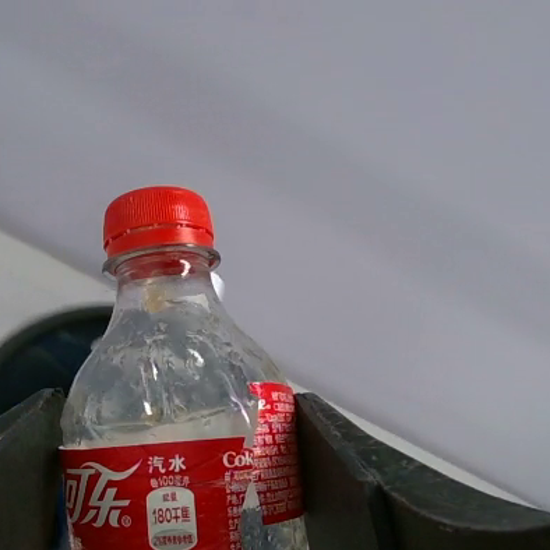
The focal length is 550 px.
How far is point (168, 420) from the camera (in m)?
0.121
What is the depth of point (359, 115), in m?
0.475
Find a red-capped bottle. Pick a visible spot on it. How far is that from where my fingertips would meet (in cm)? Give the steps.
Where the fingertips would meet: pixel (179, 402), depth ~ 14.9 cm
Red-capped bottle: pixel (164, 351), depth ~ 13.1 cm
Ahead = object depth - fingertip depth = 13.1 - 14.9 = -1.8 cm
Right of the fingertips ~ -0.3 cm
Down from the fingertips ~ -1.4 cm
Distance = sqrt(ahead**2 + right**2 + down**2) = sqrt((-1.8)**2 + (-0.3)**2 + (-1.4)**2) = 2.3 cm
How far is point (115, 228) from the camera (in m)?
0.145
